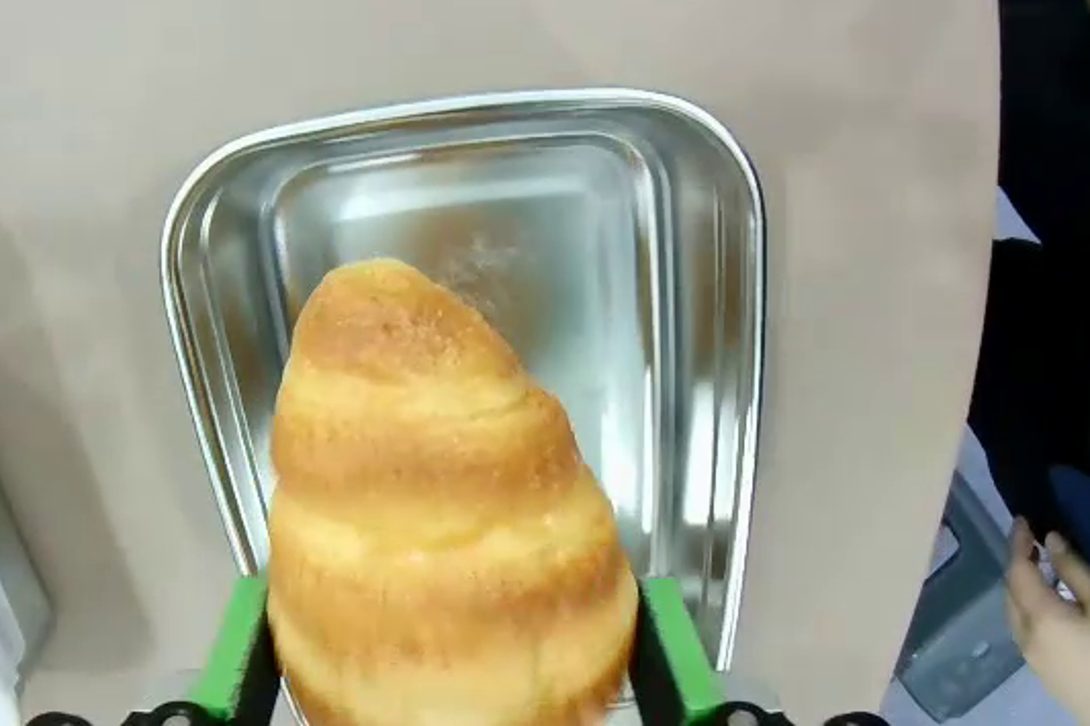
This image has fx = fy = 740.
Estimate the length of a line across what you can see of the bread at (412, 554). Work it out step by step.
True size ≈ 5.6 cm
Edge pixels: (269, 603), (601, 492)
Apparent size = √((601 - 269)² + (603 - 492)²) = 350 px
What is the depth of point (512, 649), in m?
0.102
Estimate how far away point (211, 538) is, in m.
0.243
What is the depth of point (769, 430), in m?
0.223
